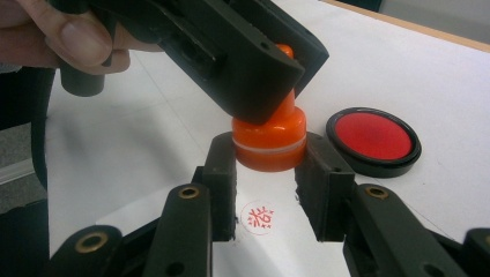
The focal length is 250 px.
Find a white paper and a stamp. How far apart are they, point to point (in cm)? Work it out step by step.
White paper: pixel (276, 242), depth ≈ 14.4 cm
Stamp: pixel (269, 140), depth ≈ 8.2 cm
Gap across the image ≈ 6.1 cm
Depth gap = 14.4 - 8.2 = 6.2 cm
Distance = sqrt(gap across the image^2 + depth gap^2) = sqrt(6.1^2 + 6.2^2) = 8.7 cm
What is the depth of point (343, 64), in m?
0.30
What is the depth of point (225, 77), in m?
0.07
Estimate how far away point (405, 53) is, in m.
0.32
